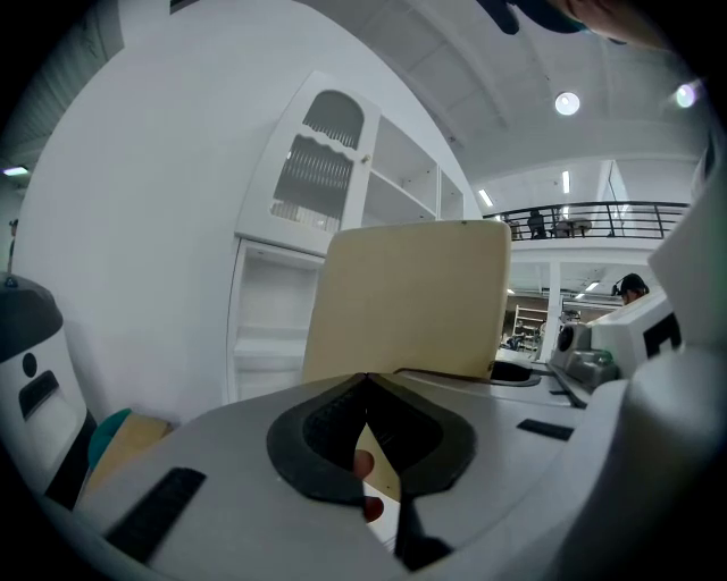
**How far away does the surface at [356, 283] sit from the point where this was shot?
(A) 289 mm
(B) 133 mm**
(B) 133 mm

**Estimate the distance from the camera to the surface at [489, 339].
(A) 84 mm
(B) 46 mm
(C) 14 mm
(D) 25 mm**
(A) 84 mm

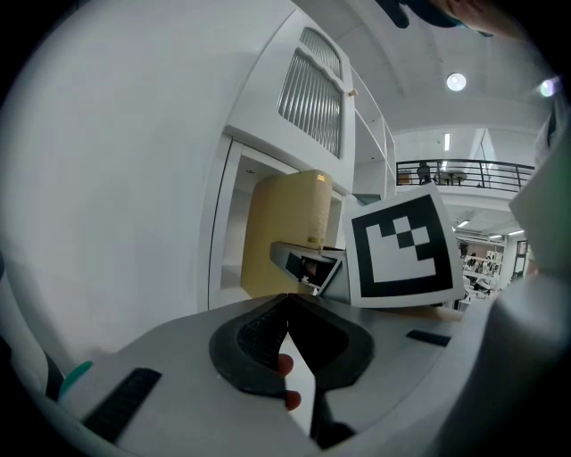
**How far away does the surface at [207, 264] sit from the point where this was shot?
(A) 146 mm
(B) 265 mm**
(A) 146 mm

**Estimate the distance from the camera to the surface at [291, 289].
(A) 96 mm
(B) 157 mm
(C) 257 mm
(D) 58 mm**
(B) 157 mm

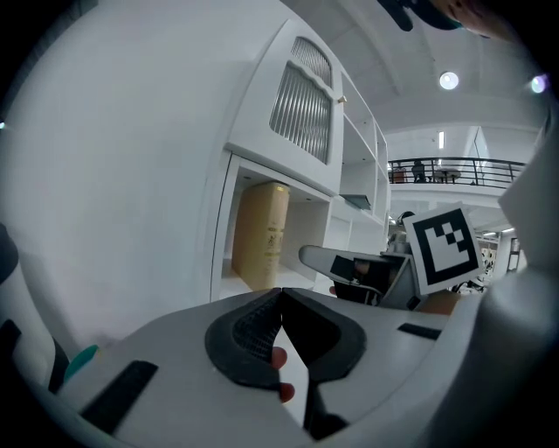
**How far away does the surface at [245, 161] sit from the point where this was shot?
(A) 140 mm
(B) 98 mm
(C) 283 mm
(D) 199 mm**
(D) 199 mm

**Estimate the distance from the camera to the surface at [300, 108].
(A) 121 mm
(B) 237 mm**
(B) 237 mm

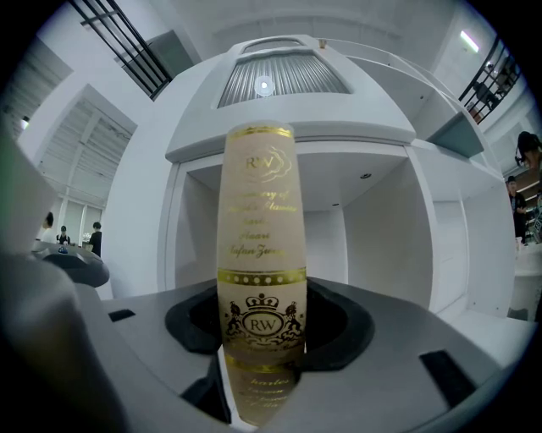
**How far away does the surface at [289, 180] sit from the point where this was shot?
(A) 67 mm
(B) 154 mm
(C) 102 mm**
(A) 67 mm

**Estimate the distance from the camera to the surface at [219, 103].
(A) 130 mm
(B) 61 mm**
(A) 130 mm

